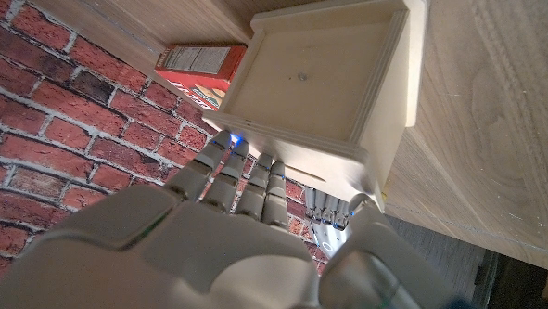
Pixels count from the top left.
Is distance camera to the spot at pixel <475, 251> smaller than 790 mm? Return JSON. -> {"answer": false}
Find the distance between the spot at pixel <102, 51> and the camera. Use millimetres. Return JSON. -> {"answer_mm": 614}
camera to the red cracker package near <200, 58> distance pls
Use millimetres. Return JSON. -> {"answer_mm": 301}
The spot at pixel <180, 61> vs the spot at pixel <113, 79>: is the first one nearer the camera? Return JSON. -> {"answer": true}
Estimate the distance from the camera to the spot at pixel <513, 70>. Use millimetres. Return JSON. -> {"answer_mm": 151}
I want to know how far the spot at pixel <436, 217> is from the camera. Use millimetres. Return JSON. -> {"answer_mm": 613}
